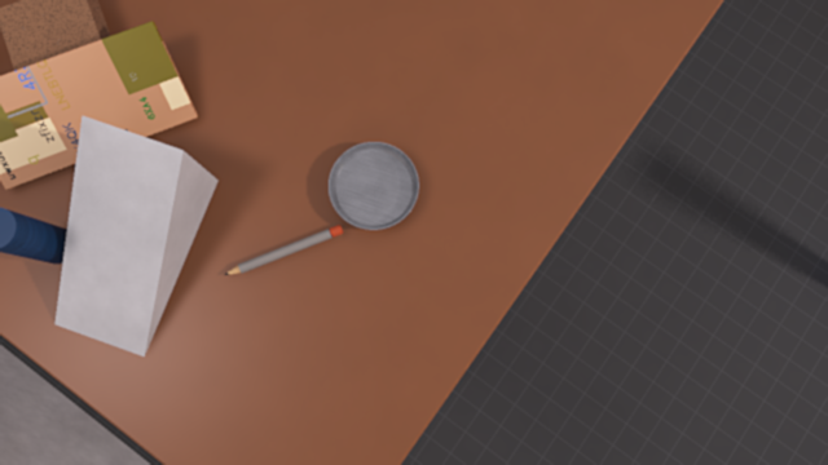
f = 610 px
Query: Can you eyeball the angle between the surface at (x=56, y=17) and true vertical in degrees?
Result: 90°
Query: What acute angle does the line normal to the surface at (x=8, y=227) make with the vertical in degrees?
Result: 2°
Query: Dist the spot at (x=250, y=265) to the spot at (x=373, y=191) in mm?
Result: 119 mm
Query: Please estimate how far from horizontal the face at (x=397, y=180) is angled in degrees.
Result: 0°
